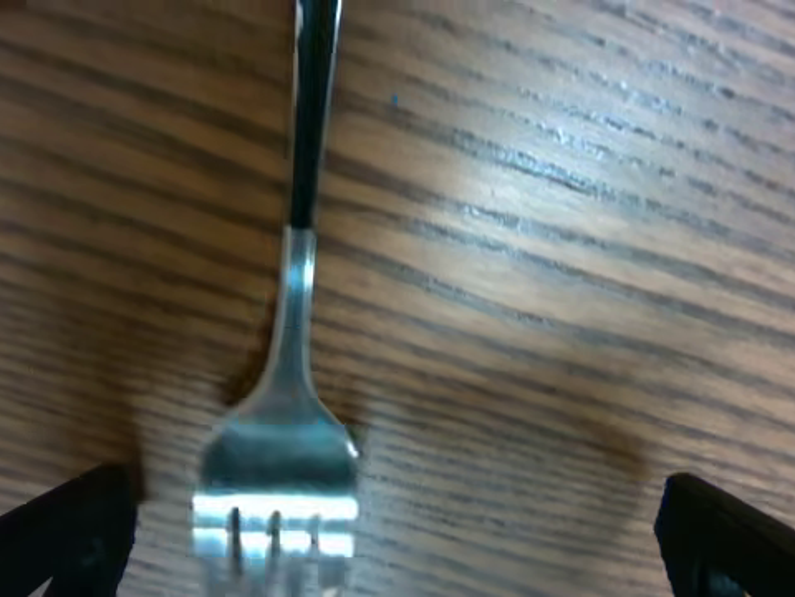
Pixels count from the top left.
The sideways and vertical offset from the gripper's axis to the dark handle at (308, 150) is 0.5 in left and 2.2 in up.
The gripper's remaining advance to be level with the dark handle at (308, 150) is 0.6 in.
